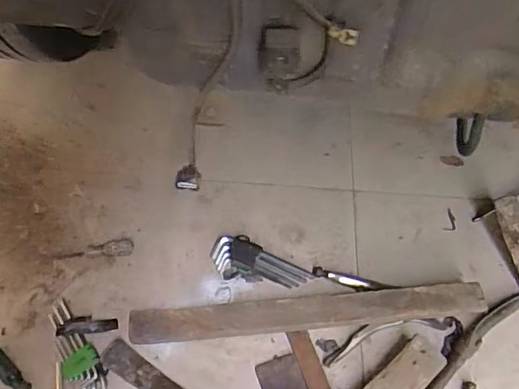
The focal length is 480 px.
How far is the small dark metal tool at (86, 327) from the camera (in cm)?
74.6
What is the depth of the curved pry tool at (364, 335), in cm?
75.8
